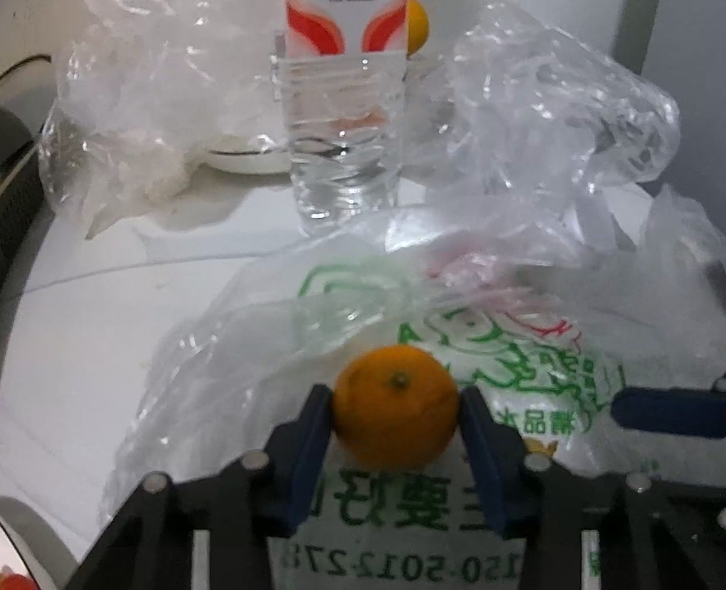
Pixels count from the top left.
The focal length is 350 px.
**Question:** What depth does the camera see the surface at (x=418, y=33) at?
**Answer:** Estimated at 0.315m.

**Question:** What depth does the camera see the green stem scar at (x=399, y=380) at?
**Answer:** Estimated at 0.103m.

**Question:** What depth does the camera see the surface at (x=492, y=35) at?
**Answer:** Estimated at 0.115m.

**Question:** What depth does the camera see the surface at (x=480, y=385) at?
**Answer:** Estimated at 0.138m.

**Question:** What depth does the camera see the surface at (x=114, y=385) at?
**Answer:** Estimated at 0.142m.

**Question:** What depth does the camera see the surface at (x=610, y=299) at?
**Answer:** Estimated at 0.147m.

